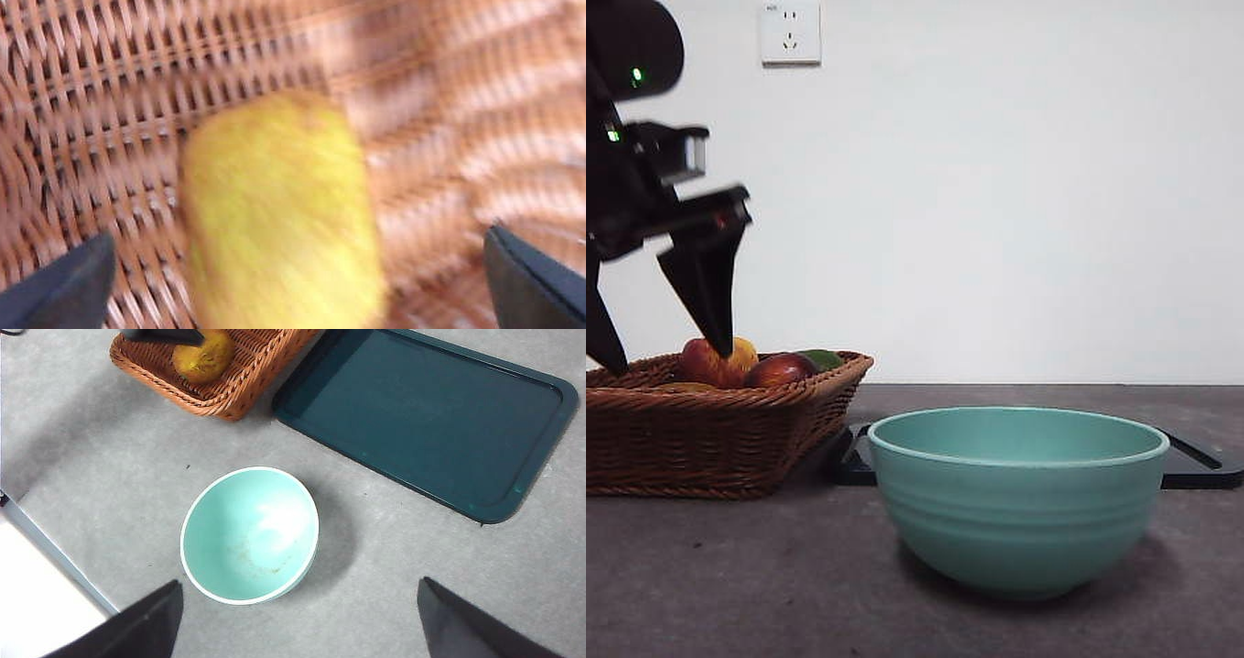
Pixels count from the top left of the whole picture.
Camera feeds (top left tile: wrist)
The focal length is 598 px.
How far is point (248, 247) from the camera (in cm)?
14.2
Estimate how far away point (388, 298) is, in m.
0.194
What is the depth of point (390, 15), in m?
0.206
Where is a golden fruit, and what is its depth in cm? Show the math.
Location: (282, 228)
Edge pixels: (186, 248), (375, 219)
Size in the image = √((375 - 186)² + (248 - 219)²) = 191 px
Actual size ≈ 4.8 cm
Depth = focal length · actual size / size in the image = 598 · 4.8 / 191 = 15.0 cm
